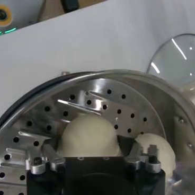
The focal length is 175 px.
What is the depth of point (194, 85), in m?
0.447
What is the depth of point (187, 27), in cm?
47.7
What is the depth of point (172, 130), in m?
0.270
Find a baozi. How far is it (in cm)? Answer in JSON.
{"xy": [89, 137], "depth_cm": 22.7}
